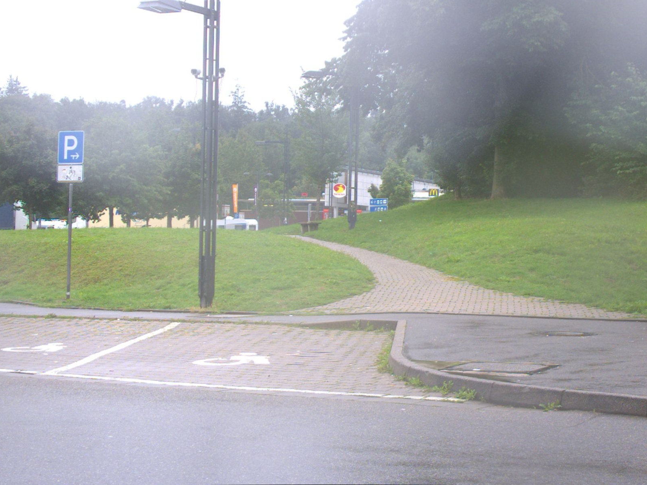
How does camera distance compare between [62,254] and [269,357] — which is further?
[62,254]

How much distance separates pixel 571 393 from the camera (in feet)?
37.5

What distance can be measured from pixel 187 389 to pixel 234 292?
11.3m

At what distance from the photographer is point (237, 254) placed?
28066mm

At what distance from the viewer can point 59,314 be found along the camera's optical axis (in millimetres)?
22279

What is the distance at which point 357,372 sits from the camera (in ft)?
48.0

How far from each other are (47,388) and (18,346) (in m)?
4.77

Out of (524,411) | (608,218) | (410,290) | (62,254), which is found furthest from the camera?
(608,218)

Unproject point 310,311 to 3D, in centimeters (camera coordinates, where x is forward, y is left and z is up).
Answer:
(2227, 21, -109)

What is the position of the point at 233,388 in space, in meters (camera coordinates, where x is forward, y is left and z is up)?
(13.45, 0.88, -1.41)

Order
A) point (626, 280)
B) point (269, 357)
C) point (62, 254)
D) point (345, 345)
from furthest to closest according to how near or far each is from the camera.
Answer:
point (62, 254), point (626, 280), point (345, 345), point (269, 357)

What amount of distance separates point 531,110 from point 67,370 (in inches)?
1269

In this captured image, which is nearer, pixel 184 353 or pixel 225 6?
pixel 184 353

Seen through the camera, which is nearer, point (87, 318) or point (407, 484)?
point (407, 484)

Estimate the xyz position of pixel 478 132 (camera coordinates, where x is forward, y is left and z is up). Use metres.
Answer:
(45.41, -5.07, 3.58)

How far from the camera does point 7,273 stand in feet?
97.8

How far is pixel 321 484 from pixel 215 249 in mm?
20617

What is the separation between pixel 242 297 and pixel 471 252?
8.53 m

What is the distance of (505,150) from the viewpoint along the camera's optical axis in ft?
165

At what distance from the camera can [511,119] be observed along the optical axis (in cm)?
4580

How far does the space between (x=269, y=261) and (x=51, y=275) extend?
193 inches

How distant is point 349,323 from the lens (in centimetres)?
1938

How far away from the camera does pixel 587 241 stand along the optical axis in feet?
97.7
